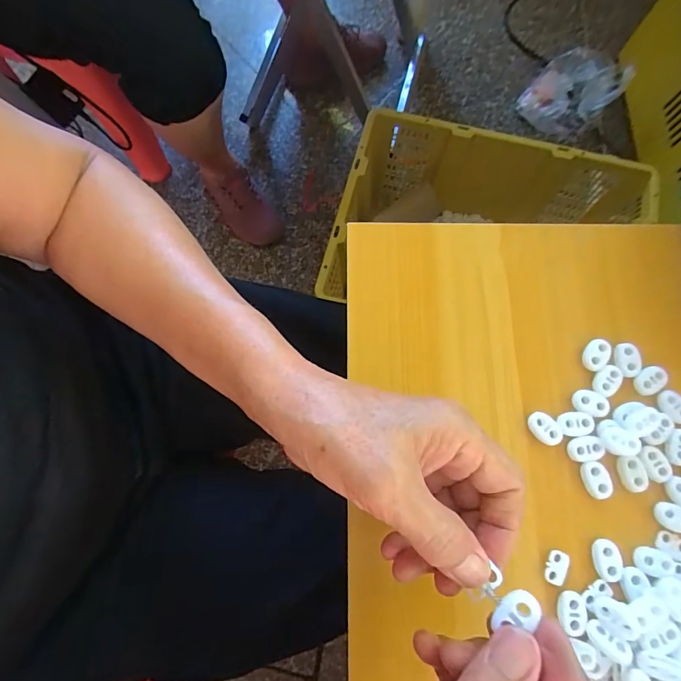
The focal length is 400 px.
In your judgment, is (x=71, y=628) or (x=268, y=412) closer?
(x=268, y=412)

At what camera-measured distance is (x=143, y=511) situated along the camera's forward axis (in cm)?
36.0

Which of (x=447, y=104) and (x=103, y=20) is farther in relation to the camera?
(x=447, y=104)

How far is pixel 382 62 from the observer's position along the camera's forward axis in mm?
919

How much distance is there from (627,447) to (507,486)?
0.115 m

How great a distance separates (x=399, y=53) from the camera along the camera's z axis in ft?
3.063

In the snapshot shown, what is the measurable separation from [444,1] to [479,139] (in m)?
0.640

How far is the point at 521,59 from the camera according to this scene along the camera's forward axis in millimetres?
955

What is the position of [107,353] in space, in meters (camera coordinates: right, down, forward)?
(-0.191, 0.011, 0.328)

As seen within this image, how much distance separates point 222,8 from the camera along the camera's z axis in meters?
1.023

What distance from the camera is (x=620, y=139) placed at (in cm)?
93.7

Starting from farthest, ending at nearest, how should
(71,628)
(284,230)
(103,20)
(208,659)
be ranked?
1. (284,230)
2. (103,20)
3. (208,659)
4. (71,628)

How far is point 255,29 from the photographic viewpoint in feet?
3.393

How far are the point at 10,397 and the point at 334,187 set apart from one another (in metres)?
0.775

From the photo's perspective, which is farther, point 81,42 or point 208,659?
point 81,42

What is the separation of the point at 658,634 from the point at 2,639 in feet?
1.380

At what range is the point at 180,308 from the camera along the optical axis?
22.1 cm

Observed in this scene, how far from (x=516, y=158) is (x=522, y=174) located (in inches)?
1.47

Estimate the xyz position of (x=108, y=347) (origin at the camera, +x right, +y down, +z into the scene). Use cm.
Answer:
(-18.9, 0.5, 32.6)

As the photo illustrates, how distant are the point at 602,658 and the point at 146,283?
33.3 cm

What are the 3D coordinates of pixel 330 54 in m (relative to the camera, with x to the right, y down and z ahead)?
(-0.017, -0.499, 0.696)

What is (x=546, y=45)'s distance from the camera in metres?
0.984

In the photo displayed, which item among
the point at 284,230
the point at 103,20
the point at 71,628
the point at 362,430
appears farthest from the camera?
the point at 284,230
